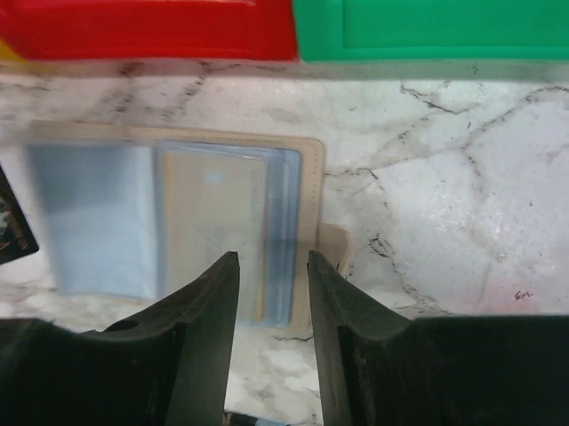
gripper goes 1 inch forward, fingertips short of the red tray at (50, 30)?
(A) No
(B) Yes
(B)
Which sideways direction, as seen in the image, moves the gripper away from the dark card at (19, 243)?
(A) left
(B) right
(B)
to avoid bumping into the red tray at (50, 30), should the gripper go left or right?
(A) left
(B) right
(B)
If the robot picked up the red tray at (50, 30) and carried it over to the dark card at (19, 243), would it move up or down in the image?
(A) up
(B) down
(B)
